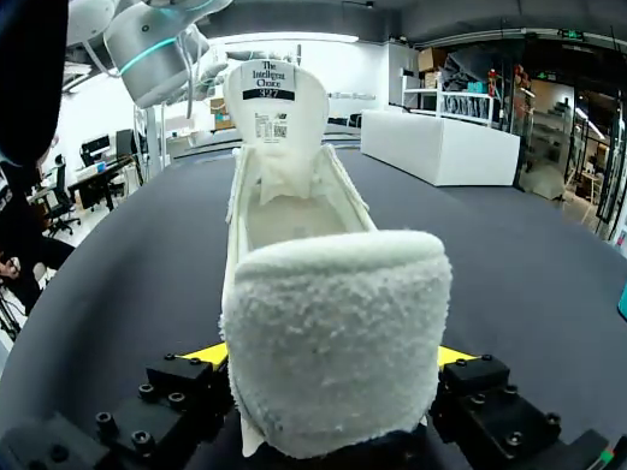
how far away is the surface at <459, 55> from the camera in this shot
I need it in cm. Roughly 237 cm.
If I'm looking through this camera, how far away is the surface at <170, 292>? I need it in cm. 20 cm.
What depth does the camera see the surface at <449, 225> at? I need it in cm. Maybe 31 cm.
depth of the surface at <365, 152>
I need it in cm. Looks like 75 cm.
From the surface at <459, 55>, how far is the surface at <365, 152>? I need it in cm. Best guess: 327 cm.
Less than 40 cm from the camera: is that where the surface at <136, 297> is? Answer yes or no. yes
